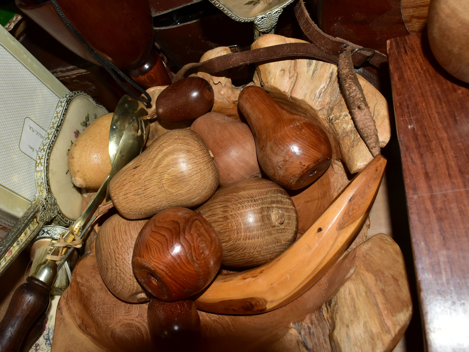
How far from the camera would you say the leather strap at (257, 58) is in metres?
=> 0.382 metres
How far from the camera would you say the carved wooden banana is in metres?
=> 0.305 metres
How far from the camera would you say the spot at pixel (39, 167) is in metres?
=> 0.404 metres
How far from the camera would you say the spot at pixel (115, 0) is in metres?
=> 0.378 metres
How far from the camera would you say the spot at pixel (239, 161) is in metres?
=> 0.373 metres
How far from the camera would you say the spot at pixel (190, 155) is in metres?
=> 0.337 metres
